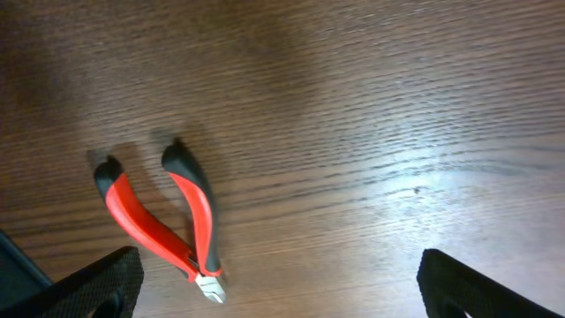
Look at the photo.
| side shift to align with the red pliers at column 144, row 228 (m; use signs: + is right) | -0.070 |
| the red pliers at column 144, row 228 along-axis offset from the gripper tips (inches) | 1.8 |
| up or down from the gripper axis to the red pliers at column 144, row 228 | down |
